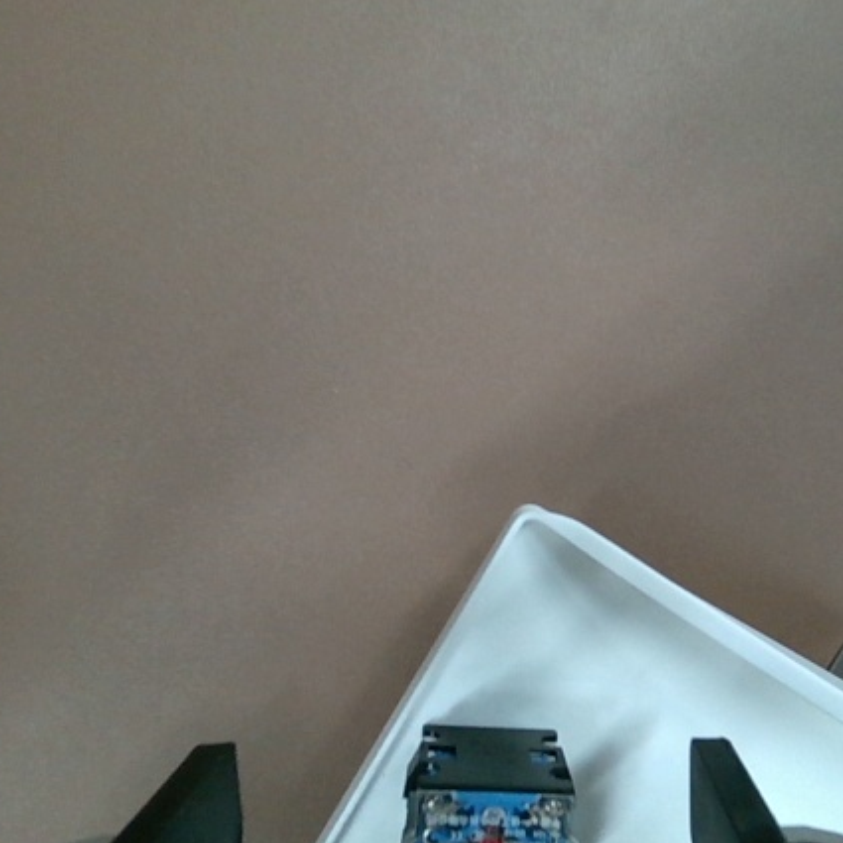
Am I supposed to move up or down in my camera frame to point at the button located at [486, 836]? Use a full sentence.

Judging by the wrist camera, the tool tip reaches alignment with the button located at [486, 836] by moving down.

Estimate the camera's range to the button located at [486, 836]. Measure in mm. A rough figure will do. Use a full sentence.

The z-distance from the camera to the button located at [486, 836] is 167 mm.

Tell me the sideways offset of the button located at [486, 836] relative to the end effector. Measure in mm. A rough figure will do. Use a full sentence.

The lateral move that lines the hand up with the button located at [486, 836] is 5 mm to the right.

